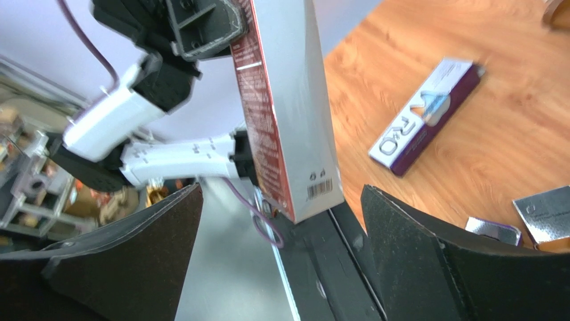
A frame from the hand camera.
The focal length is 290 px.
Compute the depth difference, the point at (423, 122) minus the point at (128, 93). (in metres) The difference in camera distance, the point at (423, 122) minus the point at (128, 93), is 0.057 metres.
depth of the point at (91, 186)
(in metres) Relative to the camera, the point at (91, 186) sits at a depth of 0.475 metres.
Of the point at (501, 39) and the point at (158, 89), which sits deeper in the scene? Measured from the camera, the farther of the point at (501, 39) and the point at (158, 89) is the point at (501, 39).
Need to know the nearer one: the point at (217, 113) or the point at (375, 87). When the point at (217, 113) and the point at (375, 87) are compared by distance to the camera, the closer is the point at (375, 87).
